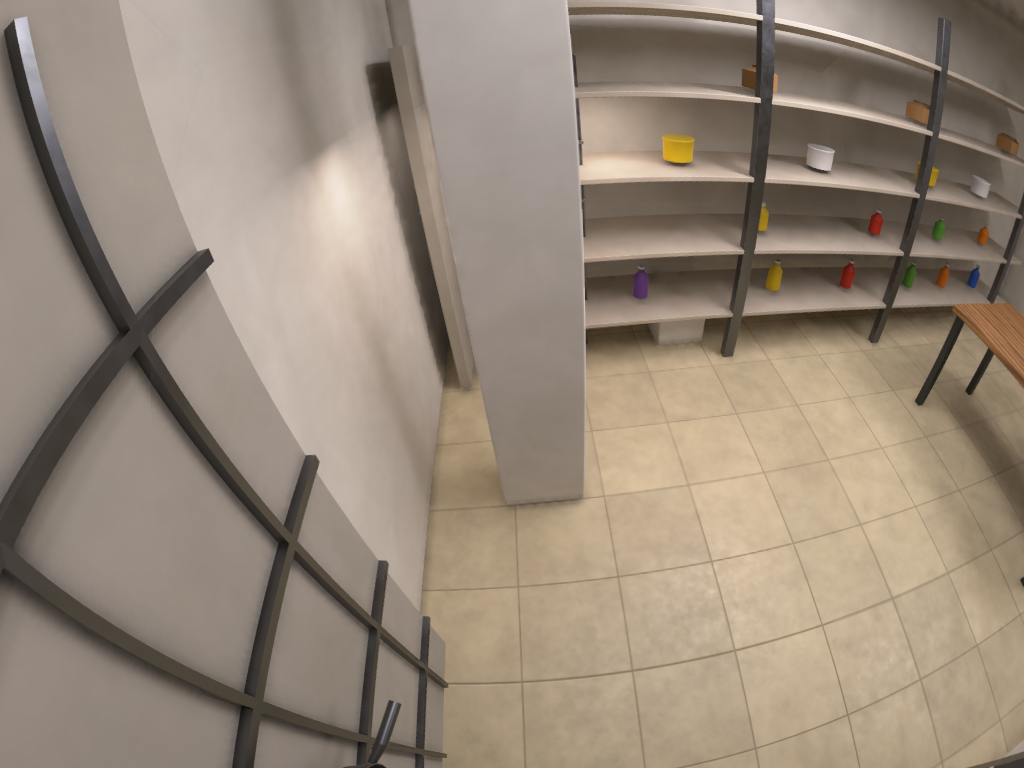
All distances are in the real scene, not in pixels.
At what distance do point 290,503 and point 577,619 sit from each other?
151.9 centimetres

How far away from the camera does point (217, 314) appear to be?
52.5 cm

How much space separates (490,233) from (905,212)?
387.7 centimetres

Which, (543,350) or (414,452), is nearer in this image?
(543,350)

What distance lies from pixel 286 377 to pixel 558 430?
1155mm

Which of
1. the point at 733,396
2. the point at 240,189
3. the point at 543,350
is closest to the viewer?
the point at 240,189

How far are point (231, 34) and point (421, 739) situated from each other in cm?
186.4

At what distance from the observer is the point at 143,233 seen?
14.84 inches

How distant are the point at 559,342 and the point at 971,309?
2.698 m

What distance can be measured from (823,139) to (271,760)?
3.994m

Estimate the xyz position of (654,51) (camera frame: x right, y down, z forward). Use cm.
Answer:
(86.0, -200.6, 217.3)

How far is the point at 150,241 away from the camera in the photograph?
39.0 centimetres

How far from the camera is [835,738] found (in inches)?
44.54

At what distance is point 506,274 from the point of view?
1.412m

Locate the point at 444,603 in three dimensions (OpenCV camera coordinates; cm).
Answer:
(-30.4, 99.0, 189.6)

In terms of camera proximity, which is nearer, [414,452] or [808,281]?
[414,452]

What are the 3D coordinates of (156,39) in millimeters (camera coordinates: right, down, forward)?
(-652, -632, 488)

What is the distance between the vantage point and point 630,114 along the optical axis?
2.460m

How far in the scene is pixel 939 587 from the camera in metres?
1.442

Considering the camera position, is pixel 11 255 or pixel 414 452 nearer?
pixel 11 255

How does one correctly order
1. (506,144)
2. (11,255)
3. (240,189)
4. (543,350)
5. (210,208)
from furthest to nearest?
1. (543,350)
2. (506,144)
3. (240,189)
4. (210,208)
5. (11,255)

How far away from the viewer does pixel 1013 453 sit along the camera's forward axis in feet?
5.967

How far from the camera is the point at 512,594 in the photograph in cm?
190.3
